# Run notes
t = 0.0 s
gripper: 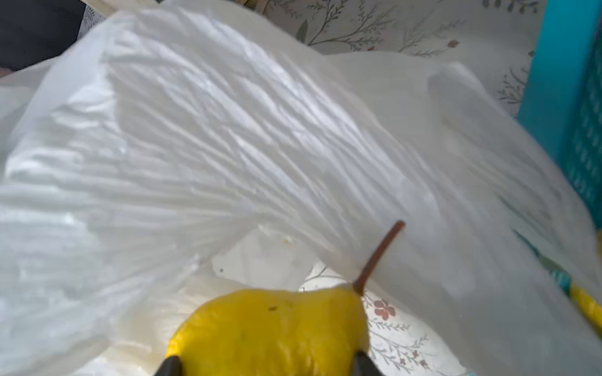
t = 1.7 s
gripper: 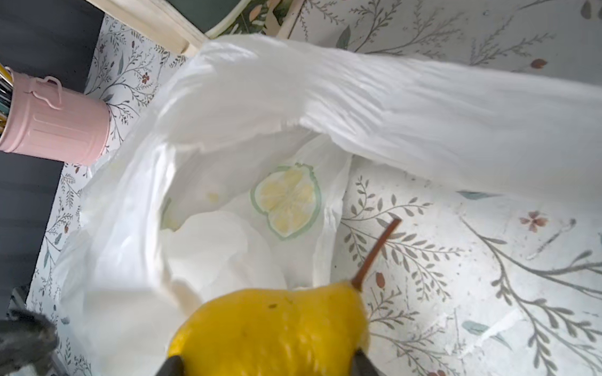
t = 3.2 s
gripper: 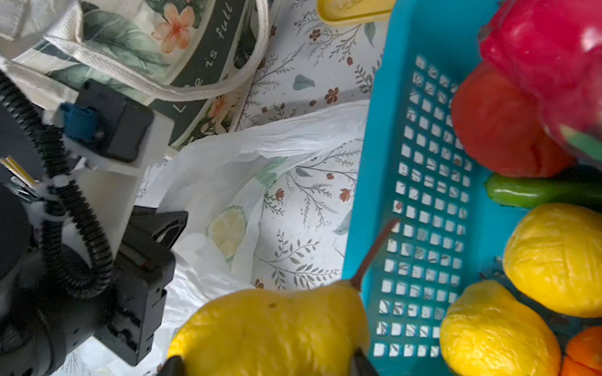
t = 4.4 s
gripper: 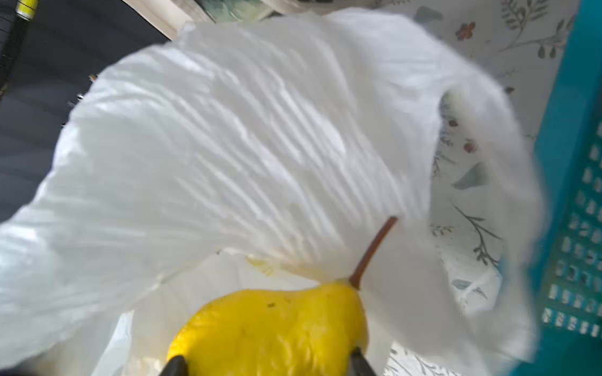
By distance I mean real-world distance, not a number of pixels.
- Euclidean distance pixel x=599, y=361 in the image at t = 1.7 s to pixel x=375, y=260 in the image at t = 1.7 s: 11.6 centimetres
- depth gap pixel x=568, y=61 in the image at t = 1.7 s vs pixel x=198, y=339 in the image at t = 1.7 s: 12.3 centimetres
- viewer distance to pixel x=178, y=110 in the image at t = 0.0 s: 8.6 centimetres
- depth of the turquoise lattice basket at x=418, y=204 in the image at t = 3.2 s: 22.6 centimetres
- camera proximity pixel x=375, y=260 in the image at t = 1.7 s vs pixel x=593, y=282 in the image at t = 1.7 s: Pixel x=593, y=282 in the image at t = 1.7 s
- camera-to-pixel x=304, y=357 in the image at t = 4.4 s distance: 8.7 centimetres
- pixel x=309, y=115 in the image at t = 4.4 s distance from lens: 10.4 centimetres
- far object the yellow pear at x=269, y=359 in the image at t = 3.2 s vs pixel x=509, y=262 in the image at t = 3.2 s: Pixel x=509, y=262 in the image at t = 3.2 s
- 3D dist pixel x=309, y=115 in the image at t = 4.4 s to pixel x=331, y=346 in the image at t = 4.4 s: 5.8 centimetres
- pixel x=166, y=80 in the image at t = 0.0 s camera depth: 8.4 centimetres
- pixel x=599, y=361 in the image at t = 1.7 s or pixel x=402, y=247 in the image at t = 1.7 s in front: Pixel x=599, y=361 in the image at t = 1.7 s
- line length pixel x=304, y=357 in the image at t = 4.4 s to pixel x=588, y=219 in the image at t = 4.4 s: 17.0 centimetres
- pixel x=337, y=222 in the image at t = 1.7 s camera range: 26.0 centimetres
